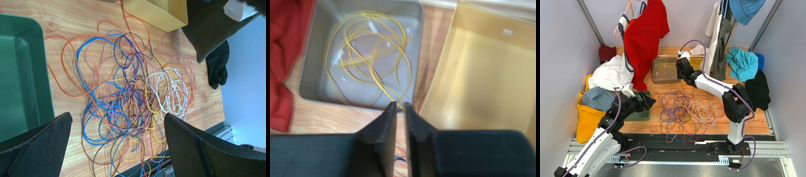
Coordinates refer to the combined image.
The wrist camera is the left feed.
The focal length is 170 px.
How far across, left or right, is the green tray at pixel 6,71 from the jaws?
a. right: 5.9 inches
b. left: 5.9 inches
b
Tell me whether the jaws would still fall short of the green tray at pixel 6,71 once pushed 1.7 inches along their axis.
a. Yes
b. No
a
